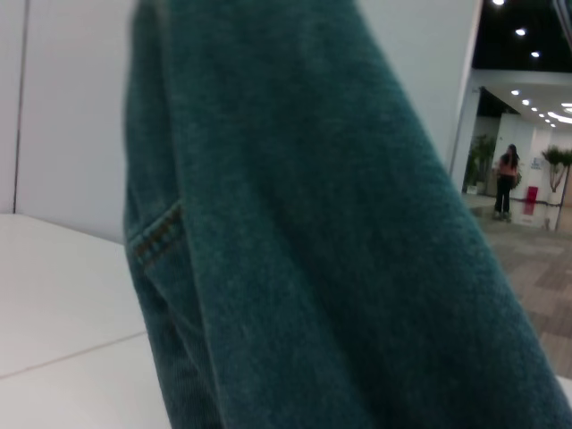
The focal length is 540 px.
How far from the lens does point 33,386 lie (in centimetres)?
41.3

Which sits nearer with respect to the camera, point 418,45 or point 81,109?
point 418,45

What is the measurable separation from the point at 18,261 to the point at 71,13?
0.441m

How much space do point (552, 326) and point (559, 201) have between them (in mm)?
2087

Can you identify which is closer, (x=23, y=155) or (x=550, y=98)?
(x=23, y=155)

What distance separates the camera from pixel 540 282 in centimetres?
386.1

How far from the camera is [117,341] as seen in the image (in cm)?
51.3

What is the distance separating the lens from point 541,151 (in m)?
4.645

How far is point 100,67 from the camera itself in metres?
0.908

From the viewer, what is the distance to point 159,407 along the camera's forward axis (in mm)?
406

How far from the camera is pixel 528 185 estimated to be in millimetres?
4711

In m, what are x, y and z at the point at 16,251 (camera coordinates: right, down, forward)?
(-0.378, 0.049, 0.790)

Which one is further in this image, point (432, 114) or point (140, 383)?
point (432, 114)

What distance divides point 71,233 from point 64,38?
1.091 feet

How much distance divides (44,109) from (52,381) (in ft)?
2.237

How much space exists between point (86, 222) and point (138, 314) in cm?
42.2

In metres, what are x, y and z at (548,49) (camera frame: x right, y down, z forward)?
(2.210, -1.387, 4.531)

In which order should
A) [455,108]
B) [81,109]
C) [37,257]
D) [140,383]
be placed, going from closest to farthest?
[140,383] < [455,108] < [37,257] < [81,109]

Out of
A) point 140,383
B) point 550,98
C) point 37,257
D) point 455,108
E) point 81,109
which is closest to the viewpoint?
point 140,383

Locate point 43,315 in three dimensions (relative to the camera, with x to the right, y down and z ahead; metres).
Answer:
(-0.240, 0.100, 0.557)

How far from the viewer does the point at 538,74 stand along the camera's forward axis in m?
4.581

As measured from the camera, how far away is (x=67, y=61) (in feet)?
3.083

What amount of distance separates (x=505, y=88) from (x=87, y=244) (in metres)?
4.564
